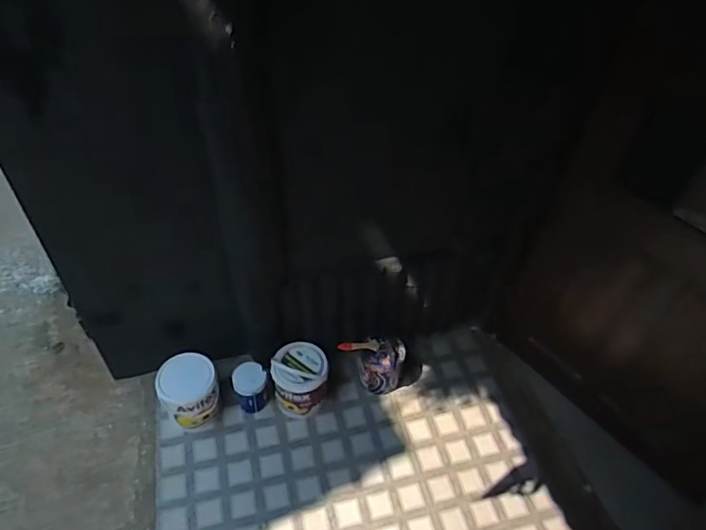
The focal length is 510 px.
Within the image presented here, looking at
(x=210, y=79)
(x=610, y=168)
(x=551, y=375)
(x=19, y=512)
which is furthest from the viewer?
(x=551, y=375)

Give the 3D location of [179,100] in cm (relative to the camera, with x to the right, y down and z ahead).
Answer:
(-40.6, -38.5, 119.4)

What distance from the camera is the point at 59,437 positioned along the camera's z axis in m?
1.659

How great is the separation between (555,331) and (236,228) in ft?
3.955

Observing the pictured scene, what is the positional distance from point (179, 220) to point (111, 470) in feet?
2.767

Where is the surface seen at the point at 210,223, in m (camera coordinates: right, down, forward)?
(-0.395, -0.116, 1.408)

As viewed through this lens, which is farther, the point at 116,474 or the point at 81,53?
the point at 116,474

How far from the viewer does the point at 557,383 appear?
199.9 cm

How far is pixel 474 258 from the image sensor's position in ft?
6.218

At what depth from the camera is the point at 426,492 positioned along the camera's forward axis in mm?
1631

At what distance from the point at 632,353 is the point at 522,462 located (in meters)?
0.511

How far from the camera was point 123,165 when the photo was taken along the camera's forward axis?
4.113ft

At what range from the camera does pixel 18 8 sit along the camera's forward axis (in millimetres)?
979

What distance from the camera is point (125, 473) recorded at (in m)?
1.598

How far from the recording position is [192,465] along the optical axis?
5.332 feet

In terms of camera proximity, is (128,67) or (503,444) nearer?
(128,67)

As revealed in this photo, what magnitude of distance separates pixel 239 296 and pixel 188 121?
0.592 m

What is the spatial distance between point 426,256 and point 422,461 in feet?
2.454

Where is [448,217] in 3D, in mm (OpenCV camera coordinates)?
(360, -177, 1920)

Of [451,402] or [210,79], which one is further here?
[451,402]

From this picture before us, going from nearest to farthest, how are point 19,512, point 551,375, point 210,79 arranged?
point 210,79 → point 19,512 → point 551,375

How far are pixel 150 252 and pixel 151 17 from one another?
651 millimetres

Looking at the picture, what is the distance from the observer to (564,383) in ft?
6.503
